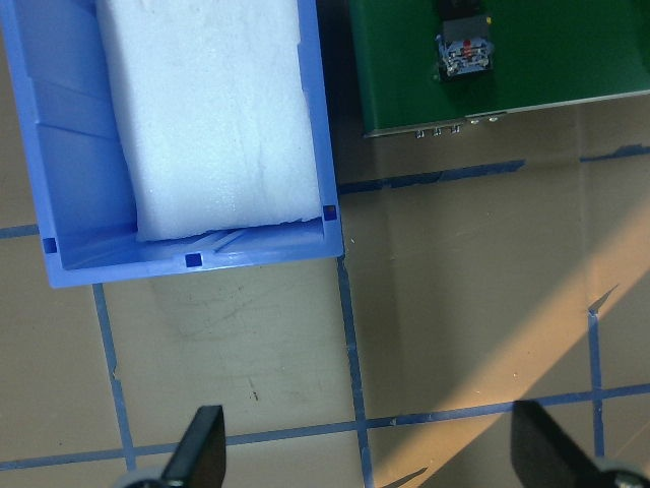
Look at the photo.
Is the red button at (x=466, y=50) farther from the camera than the surface at (x=29, y=190)? Answer yes or no.

No

What depth would a depth sensor at the camera report for the surface at (x=369, y=394)?

About 18.4 inches.

I'd like the distance from the camera to the surface at (x=233, y=56).

It's roughly 15.7 inches from the lens.

How far away does the surface at (x=251, y=362) sit from the point where this was shot?

Roughly 18.2 inches.

